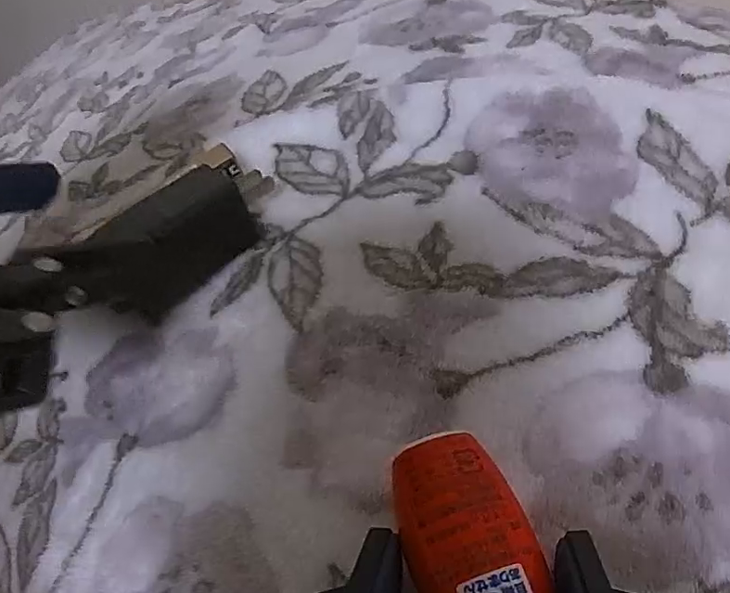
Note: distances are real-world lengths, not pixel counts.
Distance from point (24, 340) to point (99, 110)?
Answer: 32.7 cm.
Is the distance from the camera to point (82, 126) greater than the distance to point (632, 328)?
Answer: Yes.
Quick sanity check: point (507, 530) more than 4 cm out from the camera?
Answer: Yes.
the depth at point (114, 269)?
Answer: 16.5 cm.
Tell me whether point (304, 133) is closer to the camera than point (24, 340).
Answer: No.
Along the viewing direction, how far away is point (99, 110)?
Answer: 37.0 cm.
